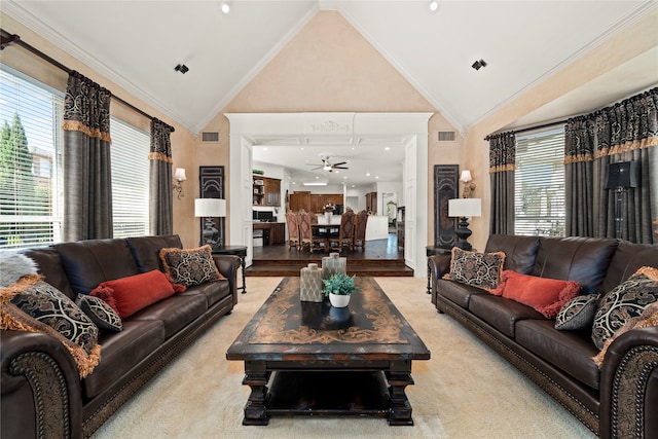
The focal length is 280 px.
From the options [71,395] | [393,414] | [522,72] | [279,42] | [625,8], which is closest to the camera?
[71,395]

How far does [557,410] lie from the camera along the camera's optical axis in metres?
1.70

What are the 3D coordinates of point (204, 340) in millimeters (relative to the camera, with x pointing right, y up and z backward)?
(-1170, -1136, -2652)

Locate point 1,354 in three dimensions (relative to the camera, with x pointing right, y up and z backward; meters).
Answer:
(-1.15, -0.47, -1.00)

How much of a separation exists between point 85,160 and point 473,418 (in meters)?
3.86

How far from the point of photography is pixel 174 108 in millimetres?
4605

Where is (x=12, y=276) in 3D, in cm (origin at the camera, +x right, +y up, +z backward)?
(-172, -31, -154)

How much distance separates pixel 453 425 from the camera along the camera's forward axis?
1.59 m

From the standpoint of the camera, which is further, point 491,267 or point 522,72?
point 522,72

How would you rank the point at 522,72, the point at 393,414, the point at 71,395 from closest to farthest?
1. the point at 71,395
2. the point at 393,414
3. the point at 522,72

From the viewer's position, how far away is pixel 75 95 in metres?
2.72

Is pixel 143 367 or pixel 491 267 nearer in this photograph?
pixel 143 367

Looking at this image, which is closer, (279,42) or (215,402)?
(215,402)

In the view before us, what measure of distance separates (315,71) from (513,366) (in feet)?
16.7

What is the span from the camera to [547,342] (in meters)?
1.71

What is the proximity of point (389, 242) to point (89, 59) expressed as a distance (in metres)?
8.86

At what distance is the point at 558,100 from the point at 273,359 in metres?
4.18

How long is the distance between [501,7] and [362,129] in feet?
8.27

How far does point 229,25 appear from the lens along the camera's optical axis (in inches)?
155

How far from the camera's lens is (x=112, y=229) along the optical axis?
3188 millimetres

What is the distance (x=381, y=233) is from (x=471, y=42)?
7873 mm

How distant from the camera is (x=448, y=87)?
187 inches

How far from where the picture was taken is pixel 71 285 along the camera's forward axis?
6.41 feet
